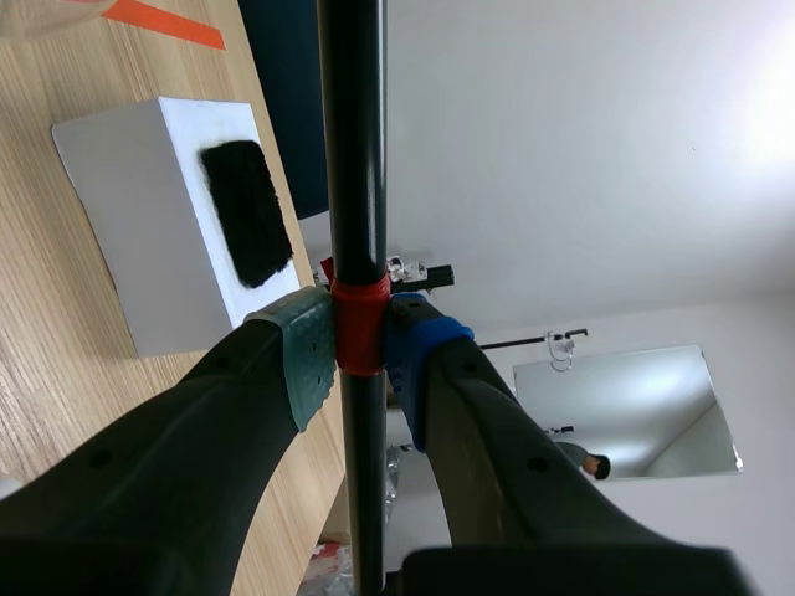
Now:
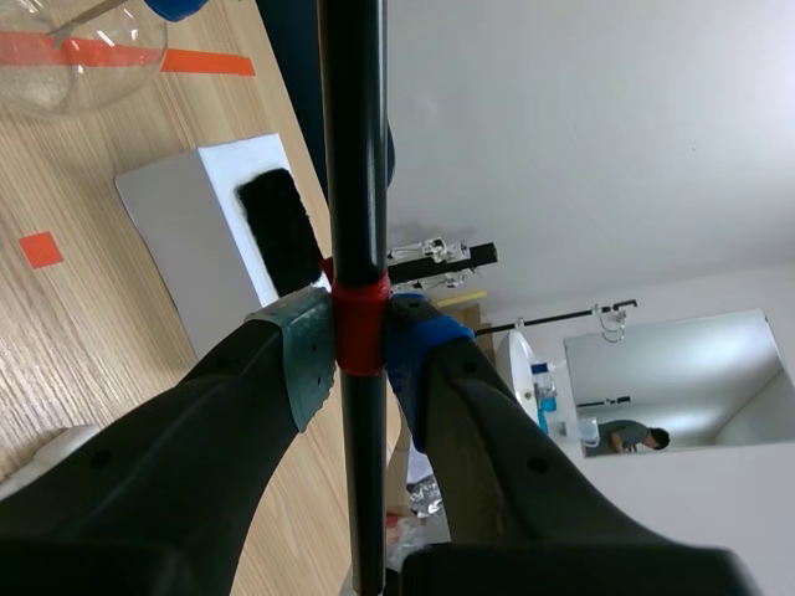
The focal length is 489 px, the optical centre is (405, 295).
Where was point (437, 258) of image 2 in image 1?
[394, 277]
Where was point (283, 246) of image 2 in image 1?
[248, 225]
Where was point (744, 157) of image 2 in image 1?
[690, 199]
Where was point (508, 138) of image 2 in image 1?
[472, 161]
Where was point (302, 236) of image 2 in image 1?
[270, 218]
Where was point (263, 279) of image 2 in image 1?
[223, 259]
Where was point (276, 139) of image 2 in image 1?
[247, 109]
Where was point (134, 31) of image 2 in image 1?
out of view
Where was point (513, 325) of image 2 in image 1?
hidden
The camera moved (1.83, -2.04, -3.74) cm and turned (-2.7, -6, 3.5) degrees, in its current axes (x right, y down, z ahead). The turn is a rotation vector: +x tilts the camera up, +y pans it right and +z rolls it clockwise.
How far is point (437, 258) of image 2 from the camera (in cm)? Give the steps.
Same point in image 1: (394, 277)
Lens distortion: small
Corrected for the turn = (394, 277) rotated by (2.7, 6, -3.5) degrees = (444, 253)
Parallax in x = 444 - 437 = 7 px, too small to triangulate
Depth by eye: about 200.9 cm
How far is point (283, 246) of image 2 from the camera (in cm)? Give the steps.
Same point in image 1: (248, 225)
Lens distortion: small
Corrected for the turn = (248, 225) rotated by (2.7, 6, -3.5) degrees = (297, 212)
Parallax in y = 212 - 246 = -34 px
Pixels from centre = 212 - 295 = -83 px
Depth = (focal length * move down - pixels from centre * move ahead) / parallax = (489 * (-2.04) - (-83) * (-3.74)) / (-34) = (-997.56 - 310.42) / (-34) = -1307.98 / (-34) = 38.5 cm
